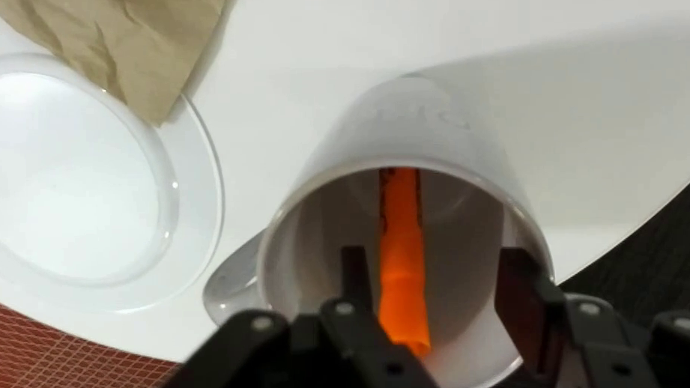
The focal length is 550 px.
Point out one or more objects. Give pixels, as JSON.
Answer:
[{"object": "orange marker", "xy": [403, 249]}]

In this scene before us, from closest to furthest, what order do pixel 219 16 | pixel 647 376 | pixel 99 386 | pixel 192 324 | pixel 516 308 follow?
pixel 647 376, pixel 516 308, pixel 219 16, pixel 192 324, pixel 99 386

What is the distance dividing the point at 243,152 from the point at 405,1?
0.353ft

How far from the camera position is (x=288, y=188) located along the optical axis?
289 millimetres

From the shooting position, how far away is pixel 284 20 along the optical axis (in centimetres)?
25.5

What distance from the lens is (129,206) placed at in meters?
0.302

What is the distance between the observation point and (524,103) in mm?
257

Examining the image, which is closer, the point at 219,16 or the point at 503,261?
the point at 503,261

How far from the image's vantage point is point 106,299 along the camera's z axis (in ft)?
1.109

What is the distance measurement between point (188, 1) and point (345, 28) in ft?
0.234

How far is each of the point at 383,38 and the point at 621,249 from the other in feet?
3.249

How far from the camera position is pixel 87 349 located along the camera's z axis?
0.718 meters

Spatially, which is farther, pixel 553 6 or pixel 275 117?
pixel 275 117

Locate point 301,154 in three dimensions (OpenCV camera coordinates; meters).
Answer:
(-0.022, -0.020, 0.280)

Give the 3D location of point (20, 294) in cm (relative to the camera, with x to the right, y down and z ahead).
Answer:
(-21.3, 6.6, 35.3)

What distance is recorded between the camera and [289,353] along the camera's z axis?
0.379 ft

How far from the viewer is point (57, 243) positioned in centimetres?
32.1

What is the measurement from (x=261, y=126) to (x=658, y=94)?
0.597 ft
